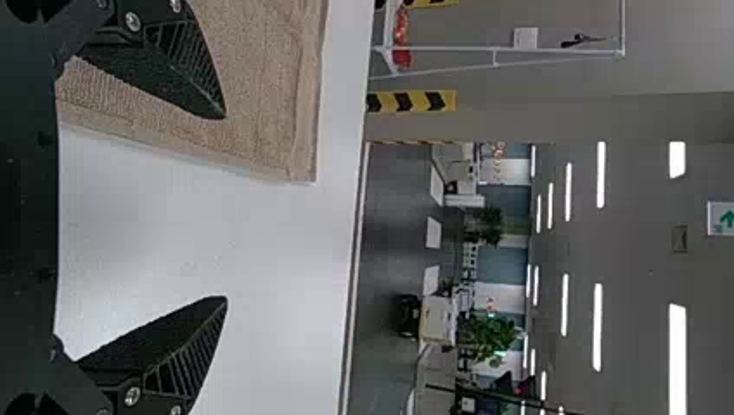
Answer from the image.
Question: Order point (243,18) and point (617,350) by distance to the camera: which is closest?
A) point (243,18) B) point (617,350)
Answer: A

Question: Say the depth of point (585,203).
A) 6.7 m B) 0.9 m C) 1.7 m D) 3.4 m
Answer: A

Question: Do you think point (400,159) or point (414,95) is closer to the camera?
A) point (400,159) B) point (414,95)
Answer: B

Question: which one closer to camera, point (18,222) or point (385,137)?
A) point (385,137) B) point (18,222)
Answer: B

